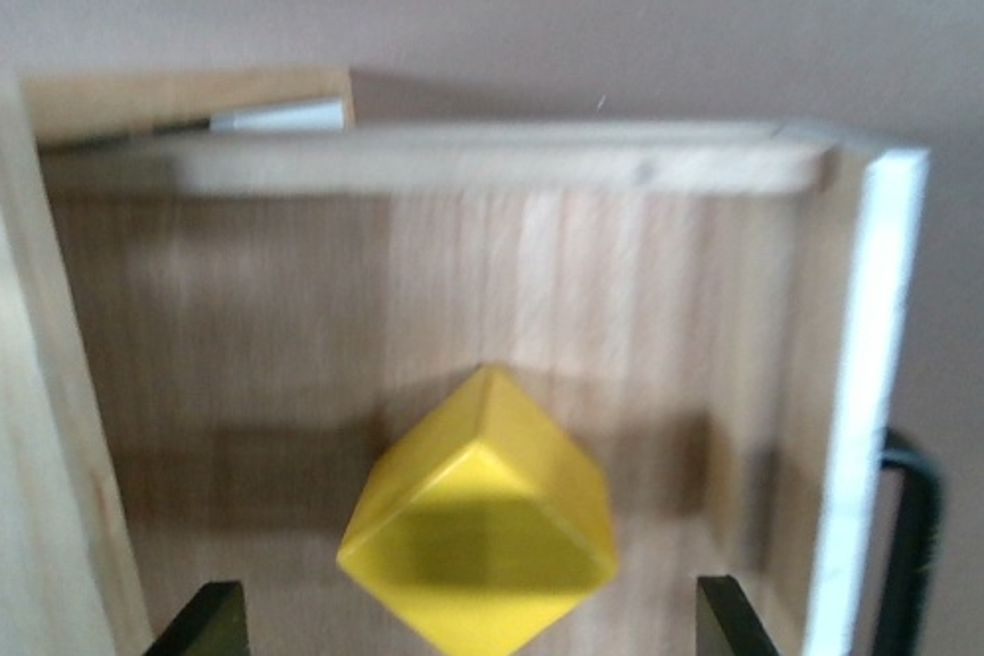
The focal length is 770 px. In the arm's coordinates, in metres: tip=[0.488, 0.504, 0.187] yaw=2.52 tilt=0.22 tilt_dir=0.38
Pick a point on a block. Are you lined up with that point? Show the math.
Block: pixel (477, 516)
Going straight down, the gripper lands at: (479, 566)
Error right in the picture ≈ 0.000 m
Error up in the picture ≈ 0.014 m
Picture right, in the arm's axes = (cos(yaw), sin(yaw)) = (cos(2.52), sin(2.52)) = (-0.813, 0.582)
Picture up, in the arm's axes = (-sin(yaw), cos(yaw)) = (-0.582, -0.813)
Move = error right × picture right + error up × picture up = 0.000 × (-0.813, 0.582) + 0.014 × (-0.582, -0.813) = (-0.008, -0.011) m
Target = tip + move = (0.488, 0.504) + (-0.008, -0.011) = (0.480, 0.493) m
Length of the move = √((-0.008)² + (-0.011)²) = 0.014 m
Lined up (within 0.02 m)? 0.014 < 0.02, so yes
